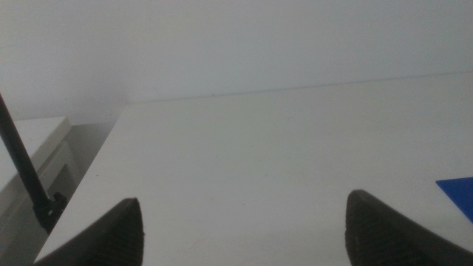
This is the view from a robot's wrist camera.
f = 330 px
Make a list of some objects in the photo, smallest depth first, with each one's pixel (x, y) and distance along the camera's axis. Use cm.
1. blue flat sheet: [460, 191], 35.1 cm
2. black metal pole: [12, 141], 41.1 cm
3. white cabinet: [35, 158], 50.5 cm

